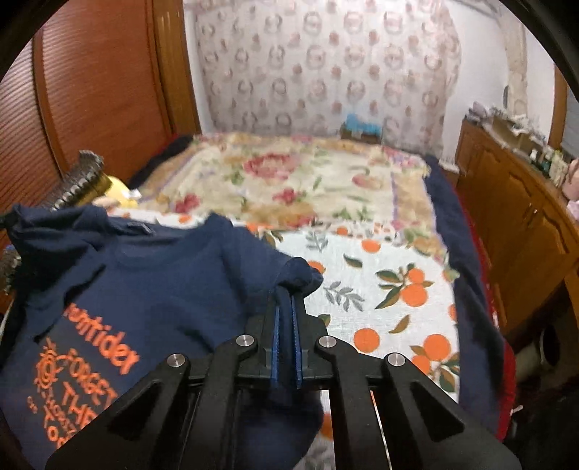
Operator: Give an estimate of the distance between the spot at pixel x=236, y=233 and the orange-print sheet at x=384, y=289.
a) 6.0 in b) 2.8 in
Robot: a
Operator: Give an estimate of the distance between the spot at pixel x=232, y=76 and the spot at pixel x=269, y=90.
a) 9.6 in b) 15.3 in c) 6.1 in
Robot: b
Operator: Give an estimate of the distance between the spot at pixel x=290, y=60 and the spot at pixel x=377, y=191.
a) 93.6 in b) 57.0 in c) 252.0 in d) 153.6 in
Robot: b
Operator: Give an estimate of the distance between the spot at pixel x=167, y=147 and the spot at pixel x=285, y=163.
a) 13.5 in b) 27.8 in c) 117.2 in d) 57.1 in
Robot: b
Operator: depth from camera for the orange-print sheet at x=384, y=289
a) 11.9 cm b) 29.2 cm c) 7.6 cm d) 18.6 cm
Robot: d
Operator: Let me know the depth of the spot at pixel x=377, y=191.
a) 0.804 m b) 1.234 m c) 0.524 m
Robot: a
